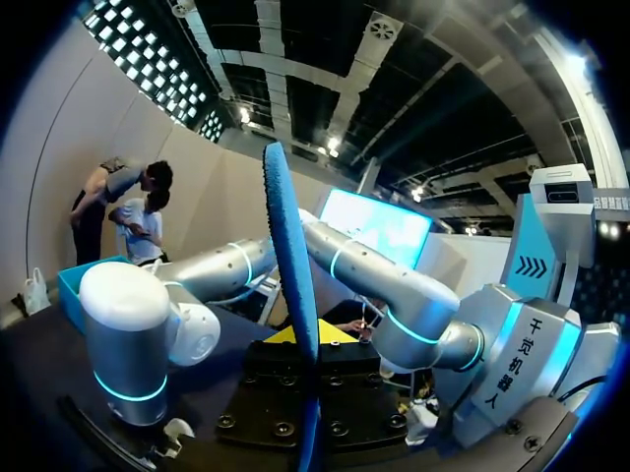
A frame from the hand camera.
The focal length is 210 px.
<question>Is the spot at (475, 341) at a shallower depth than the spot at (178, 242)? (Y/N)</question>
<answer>Y</answer>
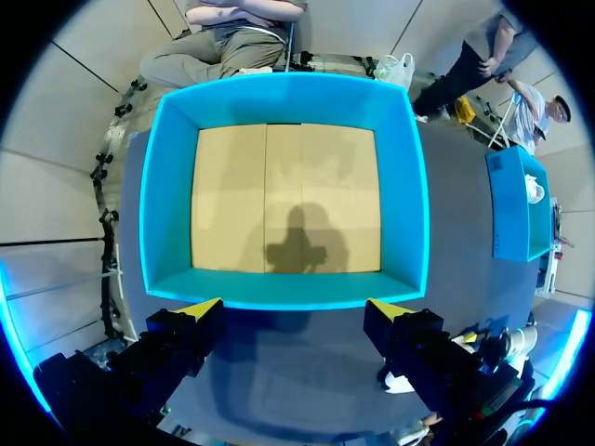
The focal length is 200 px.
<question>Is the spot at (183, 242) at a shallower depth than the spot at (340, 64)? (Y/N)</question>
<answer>Y</answer>
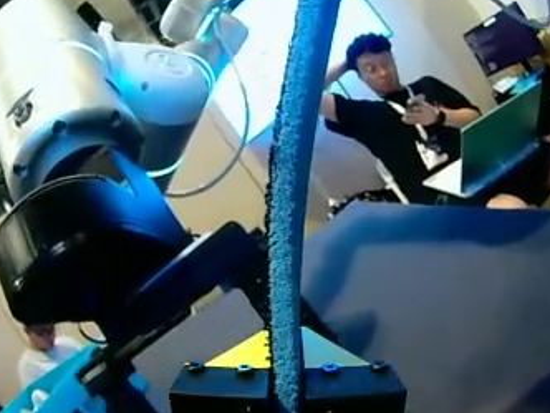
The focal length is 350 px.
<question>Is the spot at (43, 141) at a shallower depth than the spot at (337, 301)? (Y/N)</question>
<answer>Y</answer>
